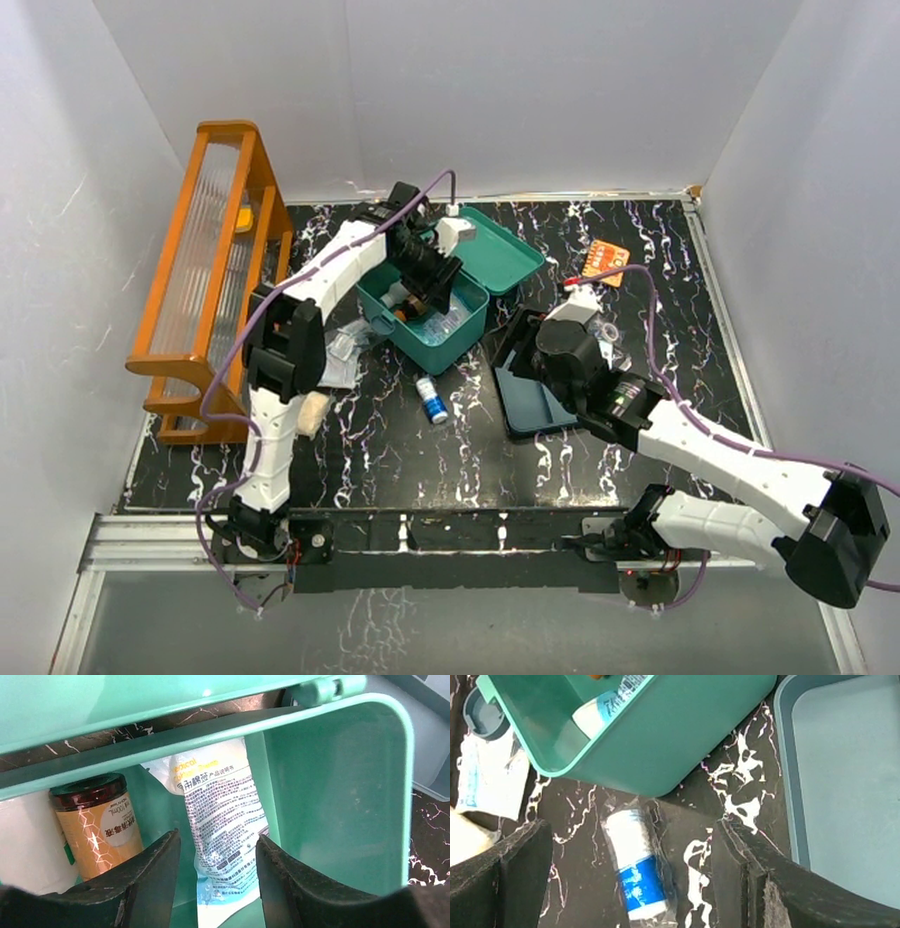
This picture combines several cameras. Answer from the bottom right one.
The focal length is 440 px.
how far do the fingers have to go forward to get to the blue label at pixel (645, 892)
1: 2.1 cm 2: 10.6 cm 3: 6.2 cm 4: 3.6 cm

3: 6.2 cm

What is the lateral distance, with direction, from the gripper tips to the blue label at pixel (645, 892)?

right by 0.2 cm

